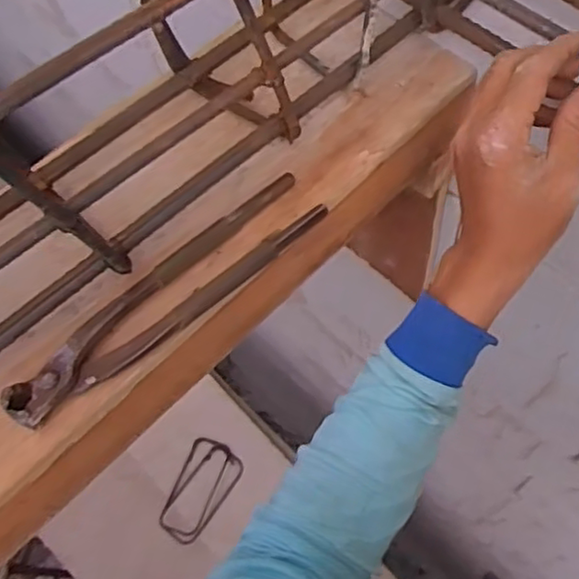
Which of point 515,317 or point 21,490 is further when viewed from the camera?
point 515,317

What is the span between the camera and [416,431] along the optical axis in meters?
0.399

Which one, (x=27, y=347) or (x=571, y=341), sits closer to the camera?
(x=27, y=347)

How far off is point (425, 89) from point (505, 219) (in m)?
0.169

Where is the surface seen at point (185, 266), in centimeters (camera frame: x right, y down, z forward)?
(-6.6, -1.6, 43.4)

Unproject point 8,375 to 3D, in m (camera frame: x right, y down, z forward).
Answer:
(-0.167, 0.050, 0.423)

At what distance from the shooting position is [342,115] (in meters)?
0.478

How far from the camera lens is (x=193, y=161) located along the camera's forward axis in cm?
48.6

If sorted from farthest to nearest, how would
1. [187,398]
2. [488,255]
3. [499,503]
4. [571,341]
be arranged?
1. [187,398]
2. [499,503]
3. [571,341]
4. [488,255]

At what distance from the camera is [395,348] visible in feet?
1.367

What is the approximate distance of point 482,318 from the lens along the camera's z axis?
1.271 ft

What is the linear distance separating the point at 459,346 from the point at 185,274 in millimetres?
181

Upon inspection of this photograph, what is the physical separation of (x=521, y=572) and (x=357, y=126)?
1.798 metres

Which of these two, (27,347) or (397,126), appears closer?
(27,347)

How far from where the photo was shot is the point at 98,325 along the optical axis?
413 mm

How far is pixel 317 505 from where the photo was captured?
1.352 ft

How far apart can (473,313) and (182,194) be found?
0.203 metres

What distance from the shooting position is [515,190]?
0.344 m

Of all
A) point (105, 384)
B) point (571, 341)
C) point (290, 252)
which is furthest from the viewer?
point (571, 341)

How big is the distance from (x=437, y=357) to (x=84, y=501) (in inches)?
67.89

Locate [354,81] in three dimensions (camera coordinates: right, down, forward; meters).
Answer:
(0.046, -0.149, 0.457)

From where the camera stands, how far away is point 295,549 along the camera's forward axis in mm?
401

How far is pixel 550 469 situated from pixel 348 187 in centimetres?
77.7
